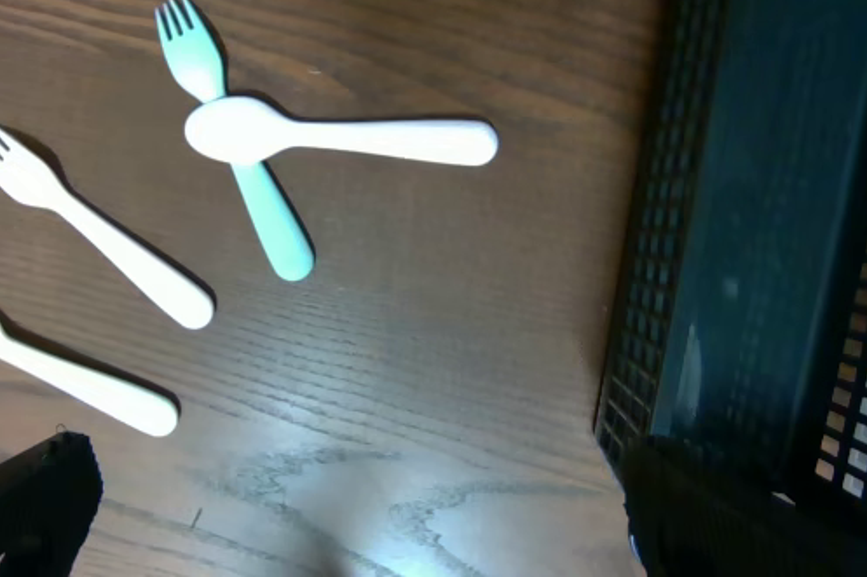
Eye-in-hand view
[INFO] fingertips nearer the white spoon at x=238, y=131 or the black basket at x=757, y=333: the white spoon
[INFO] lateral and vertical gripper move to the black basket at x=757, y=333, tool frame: right: 20 cm, down: 8 cm
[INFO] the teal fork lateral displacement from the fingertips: left: 8 cm
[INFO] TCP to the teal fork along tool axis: 23 cm
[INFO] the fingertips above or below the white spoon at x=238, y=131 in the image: below
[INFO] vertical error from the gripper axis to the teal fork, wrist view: up: 4 cm
